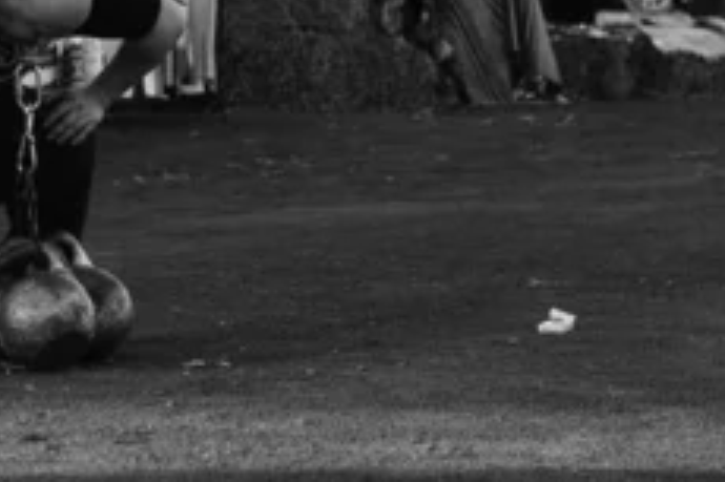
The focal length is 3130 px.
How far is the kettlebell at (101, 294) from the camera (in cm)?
821.1
